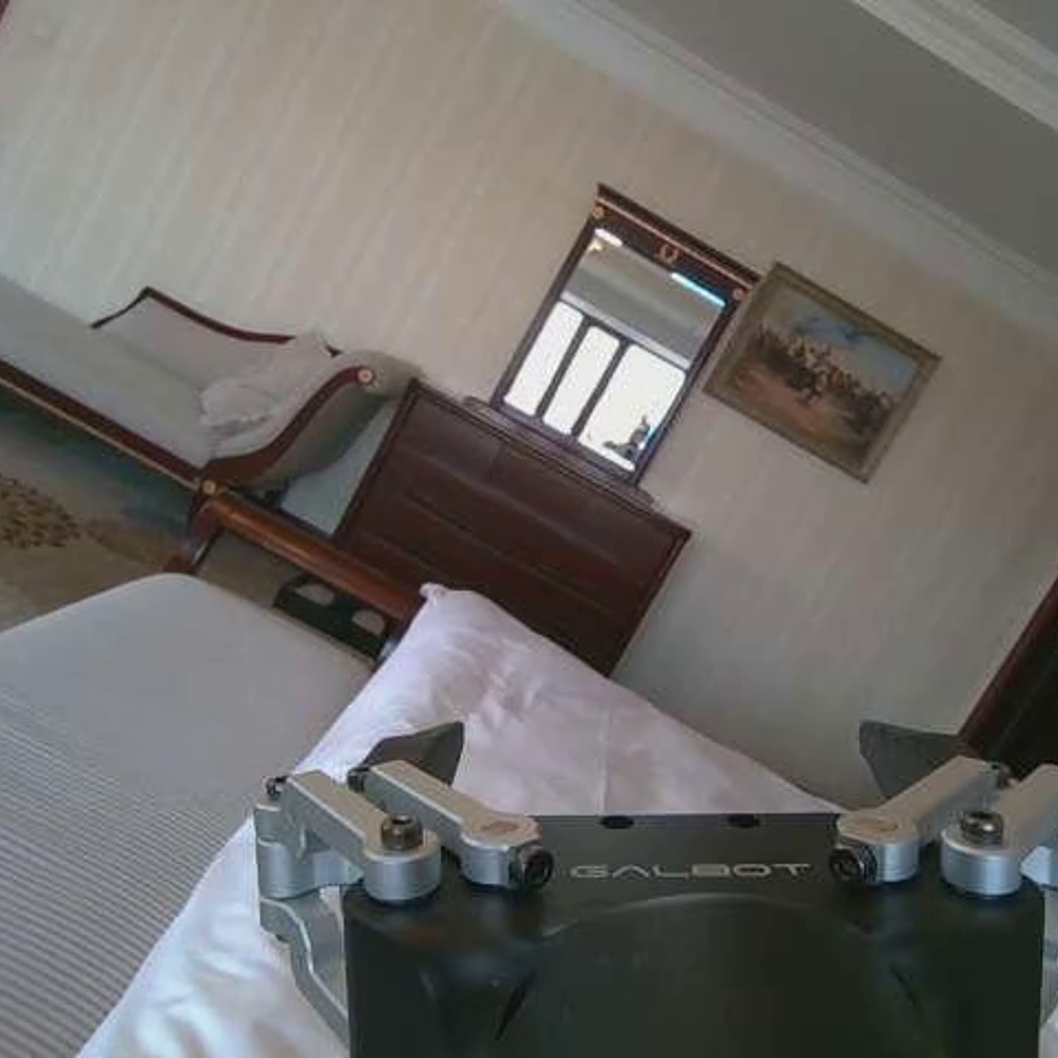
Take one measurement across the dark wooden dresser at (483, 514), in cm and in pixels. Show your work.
Physical size ≈ 114.2 cm
Opposite edges: (375, 458), (651, 601)
Size in pixels = sqrt((651 - 375)^2 + (601 - 458)^2) = 311 px
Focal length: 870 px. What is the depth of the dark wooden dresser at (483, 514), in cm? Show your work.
Depth = focal length * physical size / size in pixels = 870 * 114.2 / 311 = 319.5 cm
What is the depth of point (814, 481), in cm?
371.3
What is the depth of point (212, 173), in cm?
345.8
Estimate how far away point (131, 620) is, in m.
1.337
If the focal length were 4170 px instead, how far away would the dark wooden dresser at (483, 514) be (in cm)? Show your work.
Depth = focal length * physical size / size in pixels = 4170 * 114.2 / 311 = 1531.2 cm
